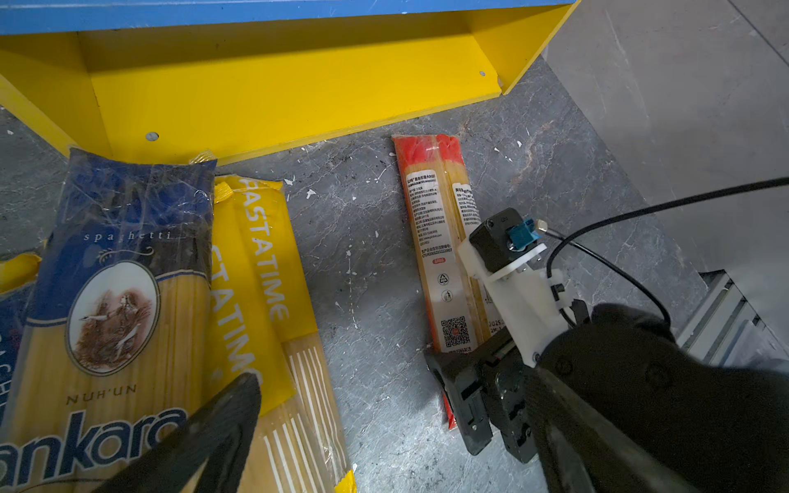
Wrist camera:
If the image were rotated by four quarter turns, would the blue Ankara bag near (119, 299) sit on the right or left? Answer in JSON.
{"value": "left"}
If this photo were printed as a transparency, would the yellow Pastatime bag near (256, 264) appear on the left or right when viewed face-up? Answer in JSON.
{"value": "left"}
